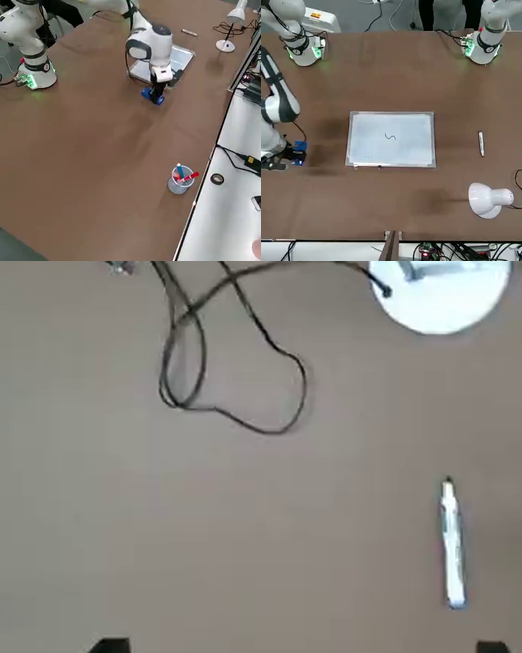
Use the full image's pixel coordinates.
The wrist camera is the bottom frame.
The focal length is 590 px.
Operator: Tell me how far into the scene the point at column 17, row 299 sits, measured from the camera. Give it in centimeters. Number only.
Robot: 71.2
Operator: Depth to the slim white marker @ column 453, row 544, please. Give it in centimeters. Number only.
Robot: 58.7
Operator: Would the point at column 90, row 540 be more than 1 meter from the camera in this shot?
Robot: no
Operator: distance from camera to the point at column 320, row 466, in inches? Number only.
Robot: 24.7
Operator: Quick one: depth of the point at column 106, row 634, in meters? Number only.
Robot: 0.695
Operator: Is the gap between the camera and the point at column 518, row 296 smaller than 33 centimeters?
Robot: no
